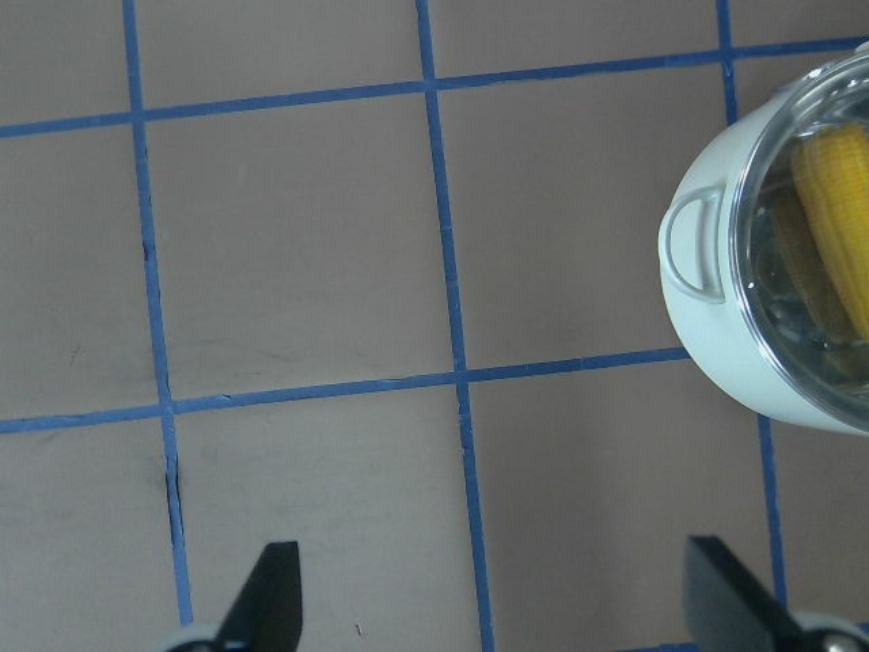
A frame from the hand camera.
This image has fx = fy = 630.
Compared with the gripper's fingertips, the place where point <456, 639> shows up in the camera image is lower.
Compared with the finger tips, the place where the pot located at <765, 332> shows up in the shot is higher.
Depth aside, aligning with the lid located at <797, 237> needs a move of 24.5 cm right and 9.2 cm up.
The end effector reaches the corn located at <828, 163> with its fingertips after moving 24.8 cm right, 13.9 cm up and 27.1 cm forward.
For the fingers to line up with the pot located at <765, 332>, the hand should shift 18.0 cm right.
